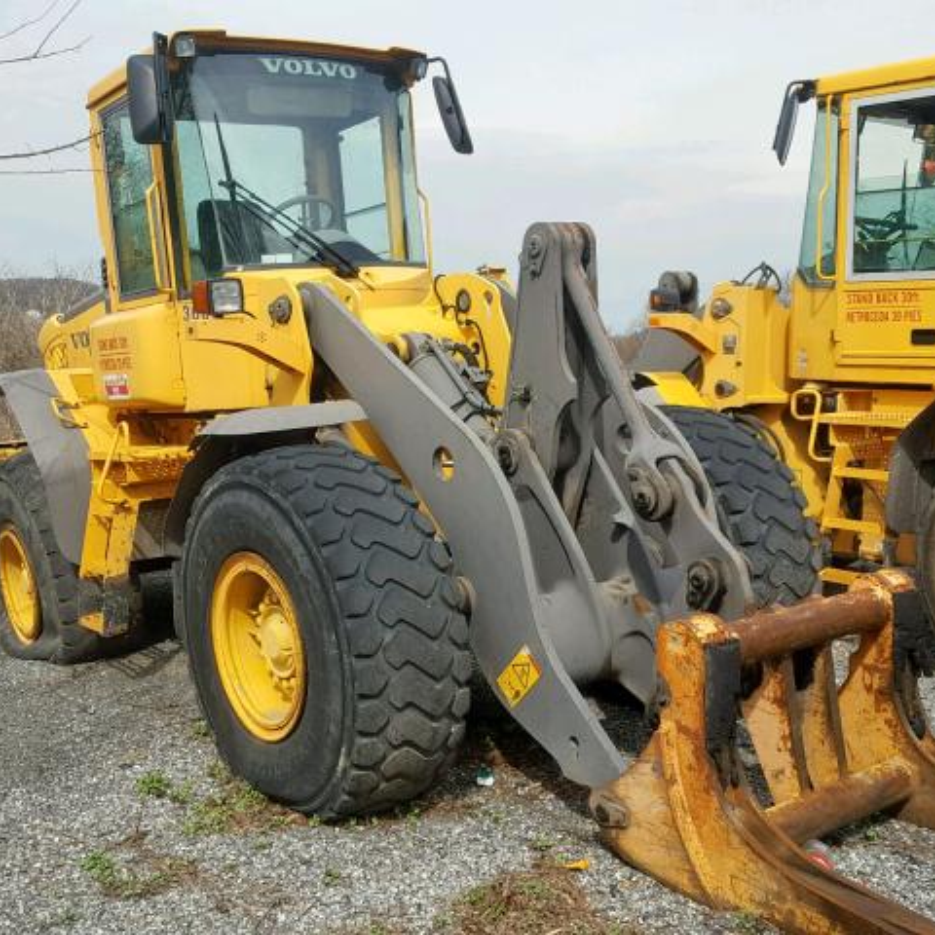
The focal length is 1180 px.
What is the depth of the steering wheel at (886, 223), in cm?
644.9
